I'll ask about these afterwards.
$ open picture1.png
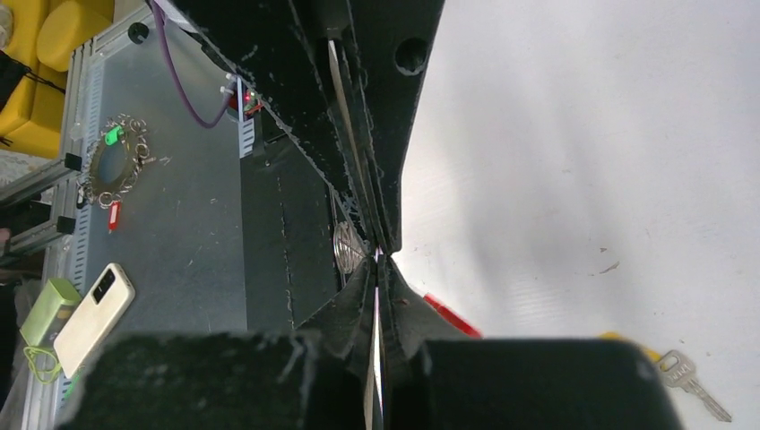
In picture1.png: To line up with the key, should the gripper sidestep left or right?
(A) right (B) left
A
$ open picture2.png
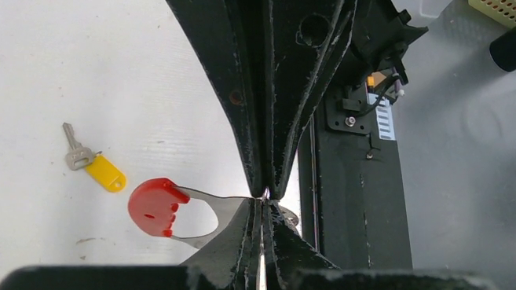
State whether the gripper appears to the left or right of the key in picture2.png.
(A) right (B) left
A
